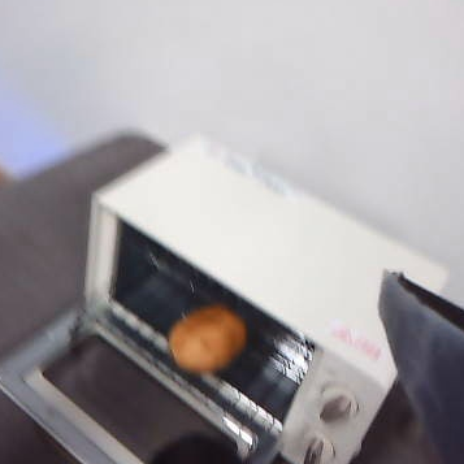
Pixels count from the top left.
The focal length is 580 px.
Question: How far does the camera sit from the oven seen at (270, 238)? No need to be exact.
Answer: 65 centimetres

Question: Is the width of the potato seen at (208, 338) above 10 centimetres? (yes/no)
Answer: no

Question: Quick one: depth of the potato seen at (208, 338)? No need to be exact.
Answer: 61 centimetres

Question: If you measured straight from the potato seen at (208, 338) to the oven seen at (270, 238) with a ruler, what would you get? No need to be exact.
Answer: 13 centimetres

